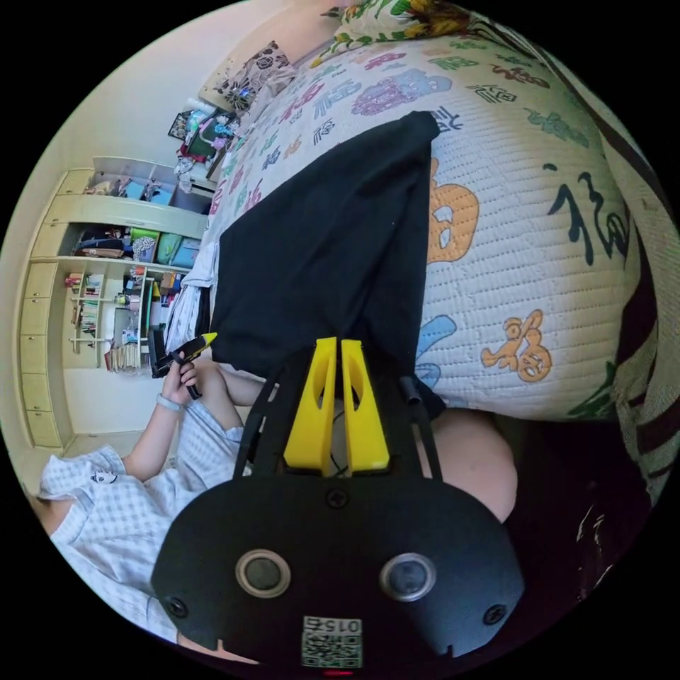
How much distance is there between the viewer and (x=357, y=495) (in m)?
0.04

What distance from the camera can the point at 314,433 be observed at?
67 mm

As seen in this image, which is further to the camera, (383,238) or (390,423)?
(383,238)

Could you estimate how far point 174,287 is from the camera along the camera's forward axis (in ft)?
6.07

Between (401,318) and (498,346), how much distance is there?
0.08 m

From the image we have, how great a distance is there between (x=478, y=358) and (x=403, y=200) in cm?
16.4

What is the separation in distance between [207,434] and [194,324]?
0.43m

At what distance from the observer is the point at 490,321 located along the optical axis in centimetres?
12.7

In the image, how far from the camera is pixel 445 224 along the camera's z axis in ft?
0.48

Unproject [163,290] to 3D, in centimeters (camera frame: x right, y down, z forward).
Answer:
(-218.4, -68.1, 186.7)

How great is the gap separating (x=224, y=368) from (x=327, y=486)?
1.875ft

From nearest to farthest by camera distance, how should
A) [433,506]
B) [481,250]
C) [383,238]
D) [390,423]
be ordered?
[433,506] < [390,423] < [481,250] < [383,238]

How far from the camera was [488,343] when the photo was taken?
5.10 inches

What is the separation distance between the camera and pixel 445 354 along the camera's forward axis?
152 mm

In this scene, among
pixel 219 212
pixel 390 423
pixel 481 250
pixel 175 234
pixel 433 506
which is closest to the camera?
pixel 433 506

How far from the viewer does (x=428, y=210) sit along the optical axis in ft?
0.51

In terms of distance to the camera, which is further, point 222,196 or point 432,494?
point 222,196

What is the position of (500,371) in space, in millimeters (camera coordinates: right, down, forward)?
(129, 21, 125)

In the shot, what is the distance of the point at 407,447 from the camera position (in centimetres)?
6.1

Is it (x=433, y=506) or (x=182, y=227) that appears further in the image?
(x=182, y=227)

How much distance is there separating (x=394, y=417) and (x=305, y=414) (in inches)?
1.35

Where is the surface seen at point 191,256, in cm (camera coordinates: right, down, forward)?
(-195.1, -117.6, 206.9)

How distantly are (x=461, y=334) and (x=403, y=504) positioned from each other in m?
0.14
